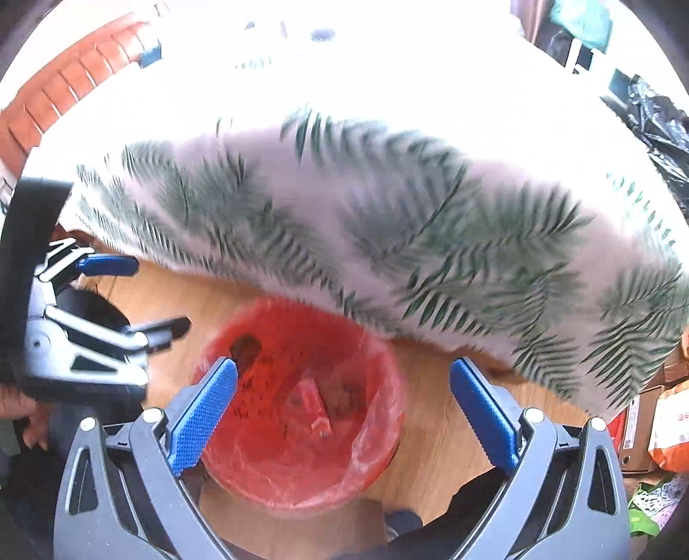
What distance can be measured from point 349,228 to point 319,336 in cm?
30.6

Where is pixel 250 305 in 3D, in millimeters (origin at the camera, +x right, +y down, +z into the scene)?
(-132, 27, 372)

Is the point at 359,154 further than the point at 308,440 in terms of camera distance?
No

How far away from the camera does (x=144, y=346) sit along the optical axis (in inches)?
4.58

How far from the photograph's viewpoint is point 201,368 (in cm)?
33.5

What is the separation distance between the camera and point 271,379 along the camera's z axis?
513mm

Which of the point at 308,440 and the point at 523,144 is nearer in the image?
the point at 523,144

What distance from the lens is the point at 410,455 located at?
0.488 meters

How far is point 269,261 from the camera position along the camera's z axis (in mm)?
267

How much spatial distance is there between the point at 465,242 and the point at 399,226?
41 mm

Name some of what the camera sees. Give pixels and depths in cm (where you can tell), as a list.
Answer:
- red plastic bag [280,491]: 27.4 cm
- brownish paper wad [345,394]: 48.5 cm
- orange bag [672,431]
- dark shoe [405,517]
- red-and-white packet [315,409]: 47.8 cm
- black plastic bag [659,121]

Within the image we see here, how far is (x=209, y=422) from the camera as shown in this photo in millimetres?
80

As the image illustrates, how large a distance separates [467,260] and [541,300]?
0.075 metres

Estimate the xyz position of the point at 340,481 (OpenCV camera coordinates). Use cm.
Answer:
(0.0, 24.1, 26.4)

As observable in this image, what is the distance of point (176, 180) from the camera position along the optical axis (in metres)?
0.187

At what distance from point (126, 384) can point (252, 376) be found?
15.41 inches

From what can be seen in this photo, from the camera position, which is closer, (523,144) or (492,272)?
(523,144)

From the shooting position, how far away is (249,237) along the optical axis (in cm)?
23.5
